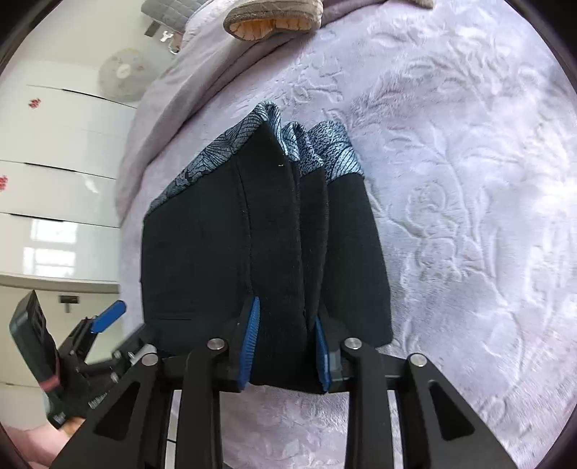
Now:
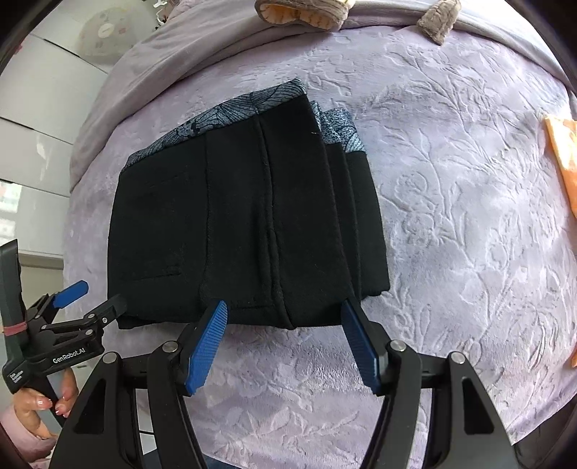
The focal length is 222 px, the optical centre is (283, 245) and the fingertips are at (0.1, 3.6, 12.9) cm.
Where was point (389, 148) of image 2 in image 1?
[396, 155]
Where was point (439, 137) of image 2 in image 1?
[456, 127]
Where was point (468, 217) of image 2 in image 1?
[502, 236]
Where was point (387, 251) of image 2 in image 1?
[394, 291]
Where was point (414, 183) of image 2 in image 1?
[429, 197]
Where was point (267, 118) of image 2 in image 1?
[242, 157]
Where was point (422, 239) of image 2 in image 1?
[439, 273]
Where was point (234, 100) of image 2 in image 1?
[214, 142]
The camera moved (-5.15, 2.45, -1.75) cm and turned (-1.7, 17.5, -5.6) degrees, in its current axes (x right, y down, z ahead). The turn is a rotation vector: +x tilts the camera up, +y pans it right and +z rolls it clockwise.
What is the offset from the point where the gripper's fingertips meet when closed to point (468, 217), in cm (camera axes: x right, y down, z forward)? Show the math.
Same point in image 1: (502, 236)
Lens distortion: large, but it mostly cancels out here
Corrected for the turn = (502, 236) rotated by (1.7, -17.5, 5.6) degrees = (397, 246)
Shift in x = 397 - 468 = -71 px
Pixels from centre = 397 - 283 = 114 px
Depth = (focal length * move right - pixels from centre * move ahead) / shift = (222 * (-5.15) - 114 * (-1.75)) / (-71) = (-1143.3 - (-199.5)) / (-71) = -943.8 / (-71) = 13.3 cm
Right of the camera ≈ 15.1 cm
Down from the camera ≈ -2.3 cm
Offset = (right, down, depth) - fingertips = (15.1, -2.3, 13.3) - (0.1, 3.6, 12.9) = (15.0, -5.9, 0.4) cm
Between the fingers? no
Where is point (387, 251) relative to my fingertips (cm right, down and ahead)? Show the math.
Same point in image 1: (394, 291)
Lens distortion: large, but it mostly cancels out here
Corrected for the turn = (394, 291) rotated by (1.7, -17.5, 5.6) degrees = (314, 287)
Shift in x = 314 - 387 = -73 px
Pixels from centre = 314 - 283 = 31 px
Depth = (focal length * move right - pixels from centre * move ahead) / shift = (222 * (-5.15) - 31 * (-1.75)) / (-73) = (-1143.3 - (-54.25)) / (-73) = -1089.05 / (-73) = 14.9 cm
Right of the camera ≈ 7.5 cm
Down from the camera ≈ 0.4 cm
Offset = (right, down, depth) - fingertips = (7.5, 0.4, 14.9) - (0.1, 3.6, 12.9) = (7.4, -3.2, 2.0) cm
Between the fingers? no
